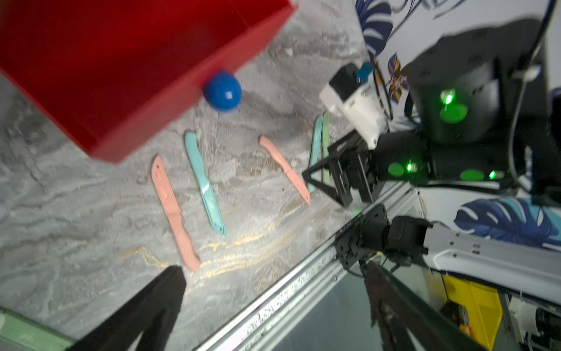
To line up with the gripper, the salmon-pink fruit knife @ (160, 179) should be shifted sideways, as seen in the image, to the right.
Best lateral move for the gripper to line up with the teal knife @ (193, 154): left.
